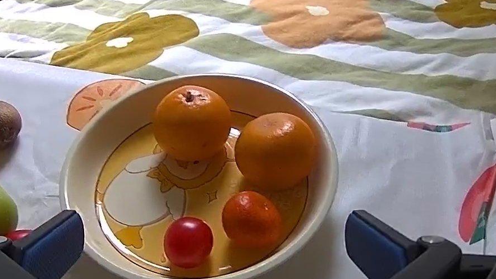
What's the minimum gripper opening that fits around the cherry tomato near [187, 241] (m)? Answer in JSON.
{"value_m": 0.032}

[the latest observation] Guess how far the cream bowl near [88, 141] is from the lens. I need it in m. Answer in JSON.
{"value_m": 0.325}

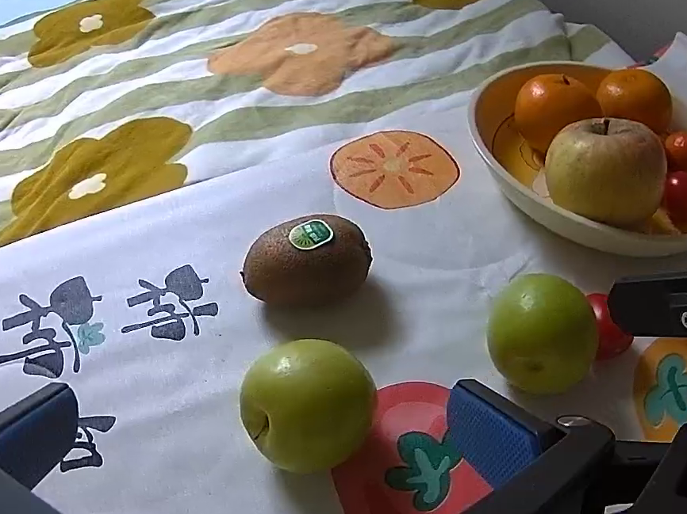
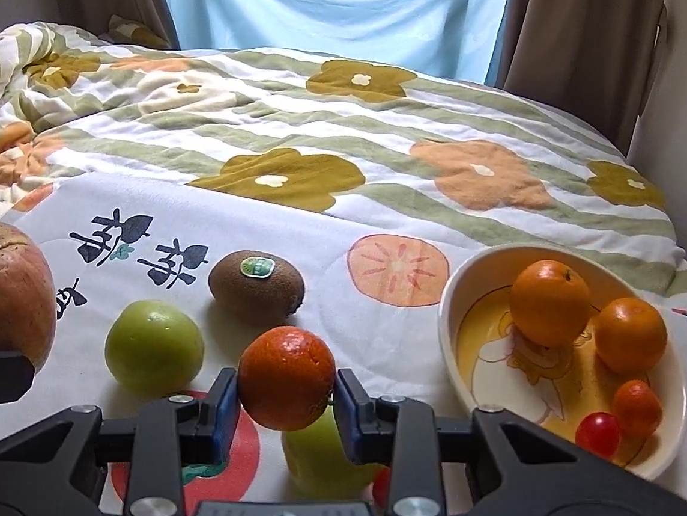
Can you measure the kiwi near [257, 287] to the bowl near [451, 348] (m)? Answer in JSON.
{"value_m": 0.124}

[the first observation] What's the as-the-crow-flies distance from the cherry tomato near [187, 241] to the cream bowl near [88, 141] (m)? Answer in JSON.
{"value_m": 0.125}

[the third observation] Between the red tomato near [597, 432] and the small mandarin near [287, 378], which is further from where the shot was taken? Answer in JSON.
{"value": "red tomato"}

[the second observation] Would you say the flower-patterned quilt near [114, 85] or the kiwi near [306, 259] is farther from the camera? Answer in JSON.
{"value": "flower-patterned quilt"}

